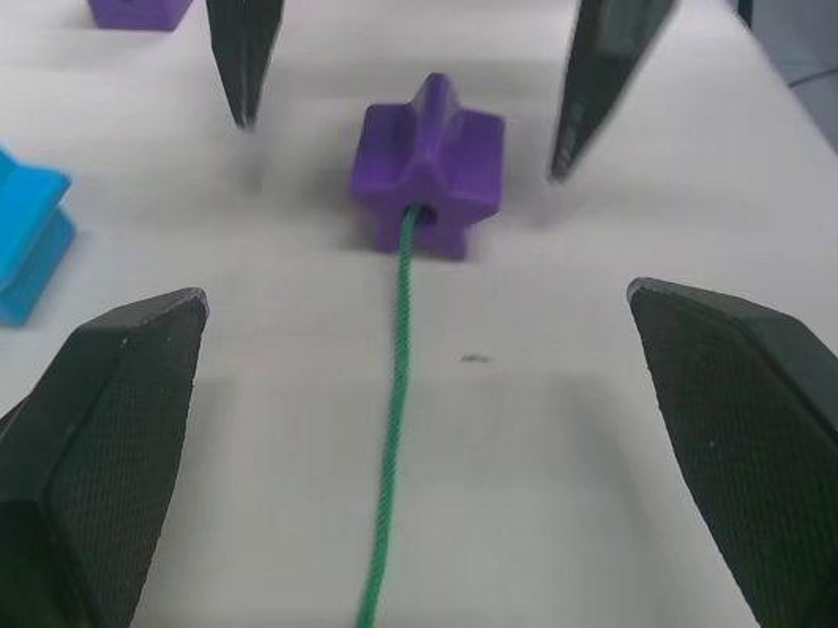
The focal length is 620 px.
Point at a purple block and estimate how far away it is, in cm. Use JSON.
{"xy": [431, 153], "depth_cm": 12.0}
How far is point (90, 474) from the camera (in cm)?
6.2
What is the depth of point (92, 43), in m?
0.198
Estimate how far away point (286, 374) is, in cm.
11.9
